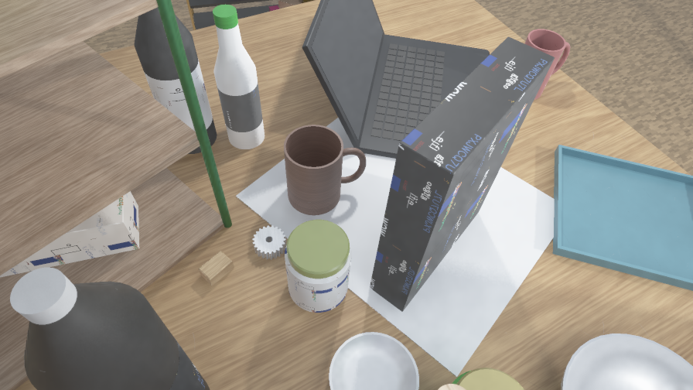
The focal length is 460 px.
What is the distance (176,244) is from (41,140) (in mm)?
208

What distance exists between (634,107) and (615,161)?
139.3 cm

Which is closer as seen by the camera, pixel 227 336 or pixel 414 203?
pixel 414 203

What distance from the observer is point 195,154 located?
29.42 inches

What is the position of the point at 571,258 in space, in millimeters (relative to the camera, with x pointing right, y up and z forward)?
(324, -91, 663)

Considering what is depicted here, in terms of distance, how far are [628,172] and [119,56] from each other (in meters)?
0.94

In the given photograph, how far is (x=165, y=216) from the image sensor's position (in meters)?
0.66

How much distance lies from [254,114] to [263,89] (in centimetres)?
15.6

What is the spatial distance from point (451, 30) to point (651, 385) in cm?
74.5

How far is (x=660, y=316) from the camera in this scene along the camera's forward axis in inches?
24.33

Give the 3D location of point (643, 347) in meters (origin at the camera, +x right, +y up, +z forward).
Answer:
(0.355, -0.182, 0.548)

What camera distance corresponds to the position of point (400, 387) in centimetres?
54.2

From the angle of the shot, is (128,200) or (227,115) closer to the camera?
(128,200)

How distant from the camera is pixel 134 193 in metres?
0.68

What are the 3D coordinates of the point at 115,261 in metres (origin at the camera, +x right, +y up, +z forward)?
(-0.310, -0.090, 0.616)

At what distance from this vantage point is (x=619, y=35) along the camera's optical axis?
2211mm

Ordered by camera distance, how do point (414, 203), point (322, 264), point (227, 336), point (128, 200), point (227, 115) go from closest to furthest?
point (414, 203), point (322, 264), point (227, 336), point (128, 200), point (227, 115)

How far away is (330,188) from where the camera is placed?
646 millimetres

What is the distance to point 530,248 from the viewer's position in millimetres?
669

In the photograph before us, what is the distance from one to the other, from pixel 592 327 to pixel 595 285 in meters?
0.07

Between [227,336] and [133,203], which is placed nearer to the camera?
[227,336]

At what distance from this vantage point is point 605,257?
0.65 m

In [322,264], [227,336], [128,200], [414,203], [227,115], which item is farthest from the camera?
[227,115]
